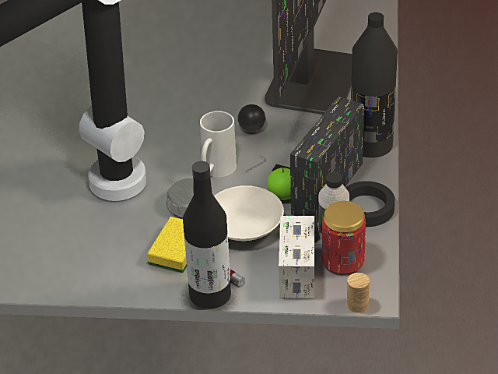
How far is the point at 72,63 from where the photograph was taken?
2979 mm

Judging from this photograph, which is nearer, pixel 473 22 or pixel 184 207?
pixel 184 207

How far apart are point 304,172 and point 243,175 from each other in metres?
0.214

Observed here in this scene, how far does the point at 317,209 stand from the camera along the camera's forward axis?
8.296ft

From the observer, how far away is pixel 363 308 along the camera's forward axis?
2.368 meters

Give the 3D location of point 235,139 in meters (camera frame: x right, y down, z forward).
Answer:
(-0.028, -0.099, 2.756)

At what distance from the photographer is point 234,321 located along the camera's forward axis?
7.866 feet

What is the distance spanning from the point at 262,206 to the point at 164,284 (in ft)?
0.872

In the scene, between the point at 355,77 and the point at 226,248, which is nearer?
the point at 226,248

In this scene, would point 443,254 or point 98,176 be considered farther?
point 443,254

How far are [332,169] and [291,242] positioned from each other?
0.212 metres

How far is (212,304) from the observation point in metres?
2.382

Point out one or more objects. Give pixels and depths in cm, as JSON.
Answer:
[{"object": "monitor", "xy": [313, 65], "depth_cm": 290.2}, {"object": "bottle", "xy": [375, 85], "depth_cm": 257.7}]

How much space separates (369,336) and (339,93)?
3.212ft

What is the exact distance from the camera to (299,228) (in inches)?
95.36

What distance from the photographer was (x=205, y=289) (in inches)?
92.81

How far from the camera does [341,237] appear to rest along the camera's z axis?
2379 millimetres

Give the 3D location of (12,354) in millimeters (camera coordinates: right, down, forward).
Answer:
(-639, 452, 3598)
